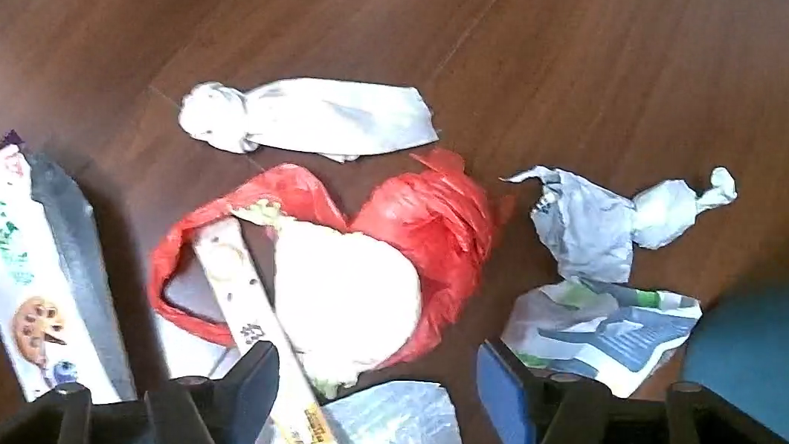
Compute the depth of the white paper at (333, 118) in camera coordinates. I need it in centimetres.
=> 33.3 centimetres
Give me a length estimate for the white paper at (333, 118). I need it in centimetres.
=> 15.5 centimetres
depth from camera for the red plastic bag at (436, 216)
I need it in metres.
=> 0.298 metres
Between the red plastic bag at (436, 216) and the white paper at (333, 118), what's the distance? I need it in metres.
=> 0.090 metres
